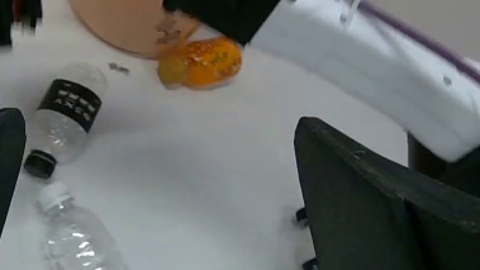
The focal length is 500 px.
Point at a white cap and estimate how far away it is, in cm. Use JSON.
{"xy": [55, 194], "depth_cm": 49.0}
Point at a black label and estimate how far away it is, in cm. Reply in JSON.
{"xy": [69, 99], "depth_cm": 53.4}
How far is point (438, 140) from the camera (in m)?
0.367
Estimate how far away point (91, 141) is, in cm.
59.1
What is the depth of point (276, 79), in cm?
82.1
